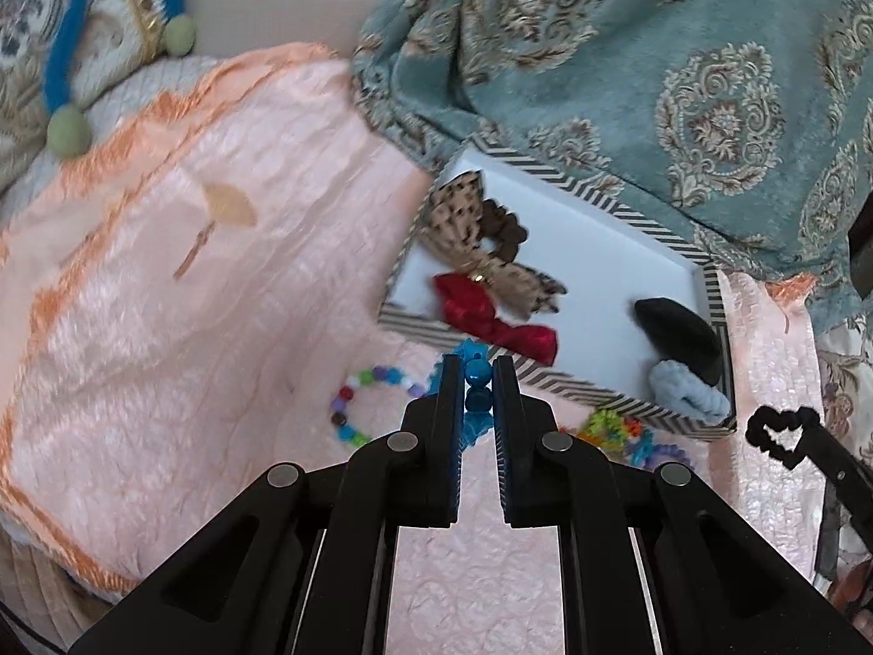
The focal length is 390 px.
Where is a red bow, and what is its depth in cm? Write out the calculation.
Pixel: (467, 306)
Edges: (435, 287), (555, 357)
Size in pixels = √((555 − 435)² + (357 − 287)²) = 139 px
True size ≈ 10.6 cm
Depth = focal length × true size ÷ size in pixels = 390 × 10.6 ÷ 139 = 29.7 cm
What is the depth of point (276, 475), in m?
0.07
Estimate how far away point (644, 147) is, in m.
0.44
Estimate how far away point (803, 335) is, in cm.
45.7
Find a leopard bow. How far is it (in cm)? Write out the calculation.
Pixel: (449, 232)
Edges: (437, 188), (530, 315)
Size in pixels = √((530 − 437)² + (315 − 188)²) = 157 px
True size ≈ 12.6 cm
Depth = focal length × true size ÷ size in pixels = 390 × 12.6 ÷ 157 = 31.3 cm
